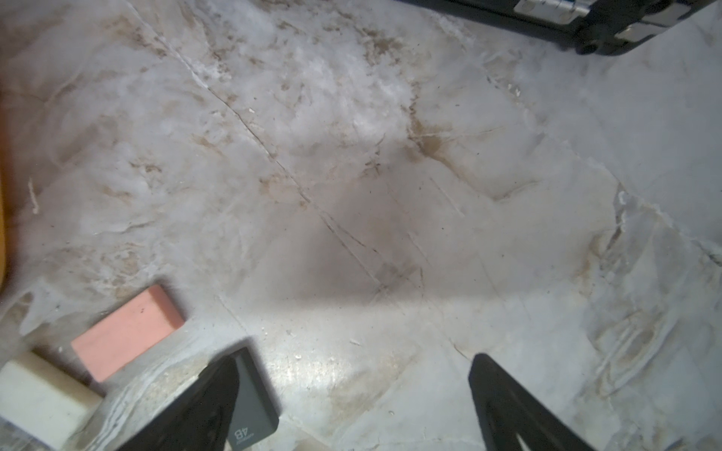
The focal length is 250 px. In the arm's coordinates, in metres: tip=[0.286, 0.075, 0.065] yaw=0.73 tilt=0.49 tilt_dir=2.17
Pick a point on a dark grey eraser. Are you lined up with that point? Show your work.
Dark grey eraser: at (250, 410)
Going straight down, the gripper lands at: (350, 319)
Gap right in the picture ≈ -0.053 m
Gap up in the picture ≈ -0.040 m
Picture right, in the arm's axes = (cos(yaw), sin(yaw)) = (cos(0.73), sin(0.73)) = (0.745, 0.667)
Picture up, in the arm's axes = (-sin(yaw), cos(yaw)) = (-0.667, 0.745)
Move = gap right · picture right + gap up · picture up = -0.053 · (0.745, 0.667) + (-0.040) · (-0.667, 0.745) = (-0.013, -0.065) m
Goal = tip + move = (0.286, 0.075) + (-0.013, -0.065) = (0.273, 0.010) m
Length of the move = √((-0.013)² + (-0.065)²) = 0.066 m
Lined up (within 0.02 m)? 0.066 ≥ 0.02, so no
